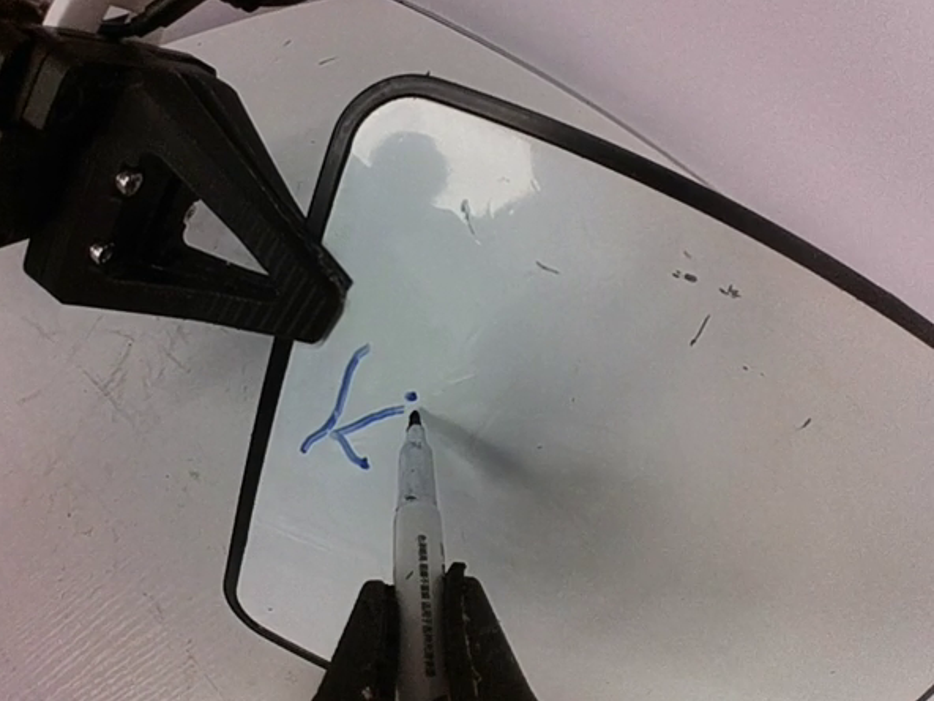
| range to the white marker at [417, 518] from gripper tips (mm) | 17 |
